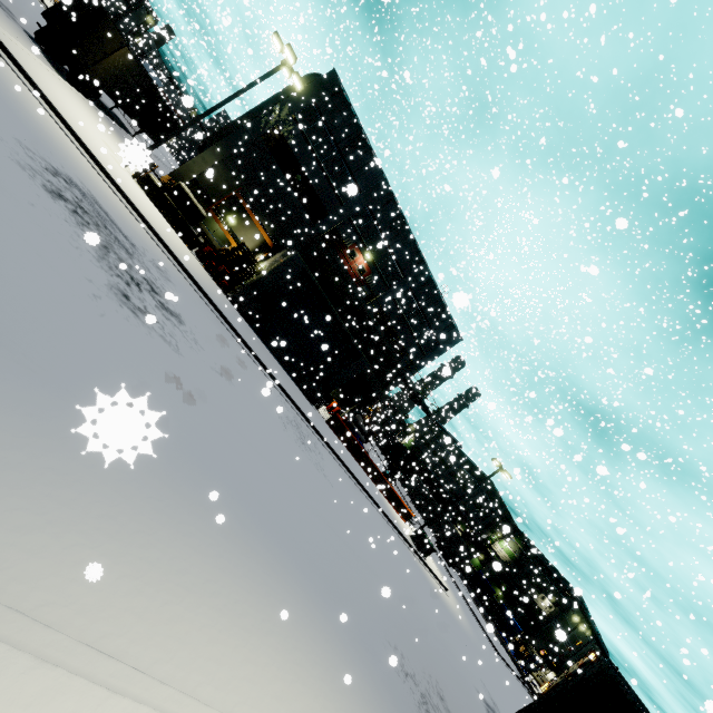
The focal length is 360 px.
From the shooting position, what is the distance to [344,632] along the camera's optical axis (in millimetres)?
7918

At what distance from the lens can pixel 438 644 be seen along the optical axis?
49.8 ft

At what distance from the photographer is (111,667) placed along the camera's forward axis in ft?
10.3

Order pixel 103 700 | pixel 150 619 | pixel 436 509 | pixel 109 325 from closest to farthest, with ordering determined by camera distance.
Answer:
pixel 103 700, pixel 150 619, pixel 109 325, pixel 436 509

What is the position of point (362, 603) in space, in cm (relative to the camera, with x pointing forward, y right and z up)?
(1007, 17, -697)

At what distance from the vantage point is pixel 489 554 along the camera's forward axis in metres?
72.8

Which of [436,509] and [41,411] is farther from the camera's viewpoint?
[436,509]

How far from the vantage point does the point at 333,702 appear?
5.91 metres

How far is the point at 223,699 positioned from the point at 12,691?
2583 mm

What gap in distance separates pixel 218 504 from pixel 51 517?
320 cm

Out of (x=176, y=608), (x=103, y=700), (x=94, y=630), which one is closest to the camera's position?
(x=103, y=700)

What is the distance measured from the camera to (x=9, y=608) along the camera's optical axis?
276 cm

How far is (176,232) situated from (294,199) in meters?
11.3

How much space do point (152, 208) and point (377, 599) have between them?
62.9 ft

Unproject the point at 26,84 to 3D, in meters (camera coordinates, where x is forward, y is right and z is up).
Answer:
(12.12, -11.23, 9.26)

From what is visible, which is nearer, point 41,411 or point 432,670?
point 41,411

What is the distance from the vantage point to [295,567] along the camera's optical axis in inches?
305

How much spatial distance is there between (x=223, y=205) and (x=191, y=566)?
26693 mm

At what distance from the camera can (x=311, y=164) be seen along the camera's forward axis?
27141 mm

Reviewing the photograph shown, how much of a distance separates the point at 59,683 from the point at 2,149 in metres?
10.2

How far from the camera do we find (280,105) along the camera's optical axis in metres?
25.2

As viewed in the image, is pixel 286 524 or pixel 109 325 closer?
pixel 109 325

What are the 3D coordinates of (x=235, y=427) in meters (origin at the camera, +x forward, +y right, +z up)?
(9.77, -3.31, -1.94)
